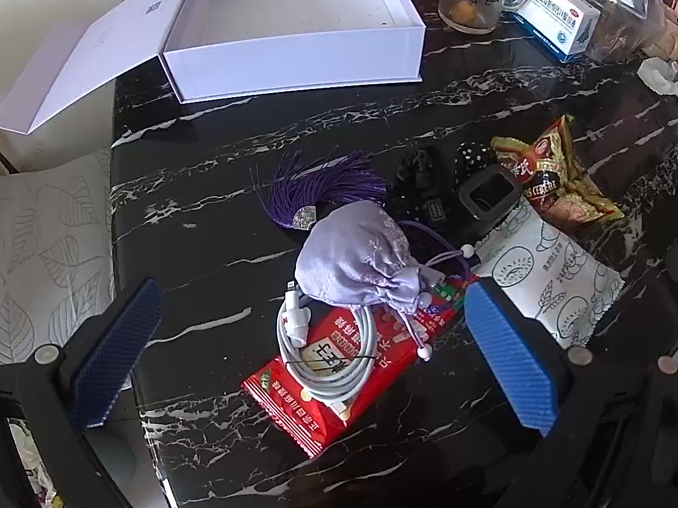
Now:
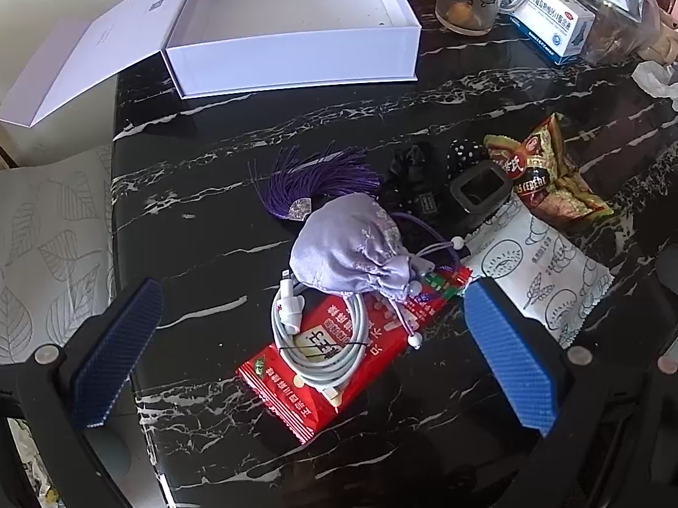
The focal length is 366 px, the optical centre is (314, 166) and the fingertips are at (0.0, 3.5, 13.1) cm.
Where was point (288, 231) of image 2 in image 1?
[292, 240]
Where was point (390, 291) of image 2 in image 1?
[399, 304]
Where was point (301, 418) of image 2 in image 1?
[308, 432]
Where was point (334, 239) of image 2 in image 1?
[340, 250]
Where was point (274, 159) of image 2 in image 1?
[276, 165]
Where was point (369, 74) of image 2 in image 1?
[372, 76]
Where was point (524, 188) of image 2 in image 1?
[533, 193]
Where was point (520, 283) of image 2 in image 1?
[531, 291]
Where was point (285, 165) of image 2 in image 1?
[288, 171]
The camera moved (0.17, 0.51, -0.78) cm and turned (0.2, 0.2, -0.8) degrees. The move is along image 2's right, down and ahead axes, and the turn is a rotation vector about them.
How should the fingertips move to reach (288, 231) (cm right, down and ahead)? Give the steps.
Same point in image 1: (292, 240)
Lens distortion: small
With the camera's turn undone = (292, 240) rotated by (-0.2, -0.2, 0.8) degrees = (290, 241)
Parallax in y = 241 - 231 = 10 px
Pixels from centre = 241 - 166 = 75 px
Depth = (focal length · move down - pixels from centre · move ahead) / parallax = (366 · 0.51 - 75 · (-0.78)) / 10 = (186.66 - (-58.5)) / 10 = 245.16 / 10 = 24.5 cm
Right of the camera = (x - centre x) · depth / focal length = (288 - 314) · 24.5 / 366 = -1.7 cm
Down from the camera = (y - centre y) · depth / focal length = (231 - 166) · 24.5 / 366 = 4.4 cm
From the fingertips = (right, down, depth) - fingertips = (-1.7, 4.4, 24.5) - (0.0, 3.5, 13.1) = (-1.7, 0.9, 11.4) cm
If I closed now, would that point be between the fingertips? no
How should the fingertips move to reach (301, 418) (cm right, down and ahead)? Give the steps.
Same point in image 1: (308, 432)
Lens distortion: too large to triangulate
Estimated depth ≈ 16.6 cm
Right of the camera ≈ -0.8 cm
Down from the camera ≈ 13.9 cm
From the fingertips = (right, down, depth) - fingertips = (-0.8, 13.9, 16.6) - (0.0, 3.5, 13.1) = (-0.8, 10.4, 3.5) cm
If I closed now, would that point be between the fingertips? no
